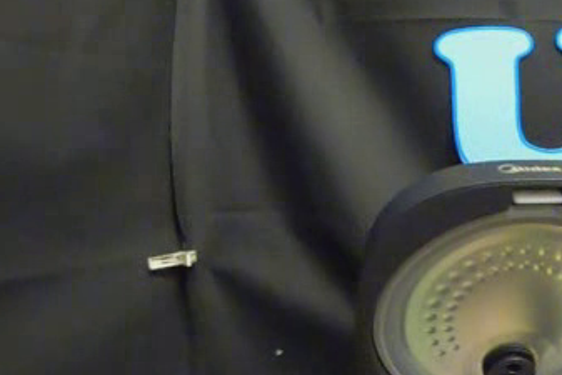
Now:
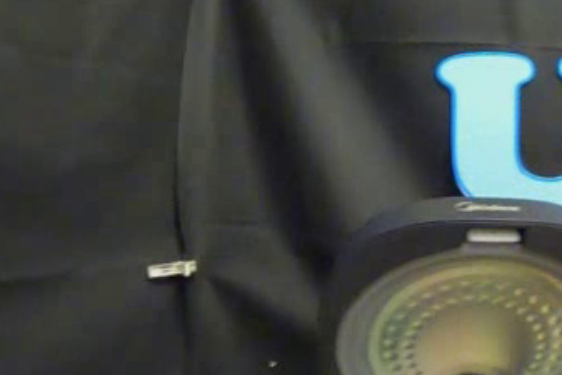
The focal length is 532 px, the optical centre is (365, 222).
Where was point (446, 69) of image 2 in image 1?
[443, 44]
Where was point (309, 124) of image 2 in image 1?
[306, 106]
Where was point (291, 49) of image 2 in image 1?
[283, 31]
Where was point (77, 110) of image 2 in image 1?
[69, 101]
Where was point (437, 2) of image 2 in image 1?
out of view
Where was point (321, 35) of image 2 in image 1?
[313, 17]
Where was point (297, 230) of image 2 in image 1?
[299, 215]
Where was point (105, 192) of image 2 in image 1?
[102, 184]
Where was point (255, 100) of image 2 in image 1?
[249, 85]
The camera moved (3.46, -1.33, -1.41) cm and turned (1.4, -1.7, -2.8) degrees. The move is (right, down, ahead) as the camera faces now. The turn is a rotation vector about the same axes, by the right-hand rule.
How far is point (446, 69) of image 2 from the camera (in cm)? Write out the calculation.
Match in image 1: (443, 44)
Lens distortion: too large to triangulate
Estimated depth ≈ 85.7 cm
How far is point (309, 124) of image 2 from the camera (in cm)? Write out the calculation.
Match in image 1: (306, 106)
Lens distortion: too large to triangulate
Estimated depth ≈ 93.3 cm
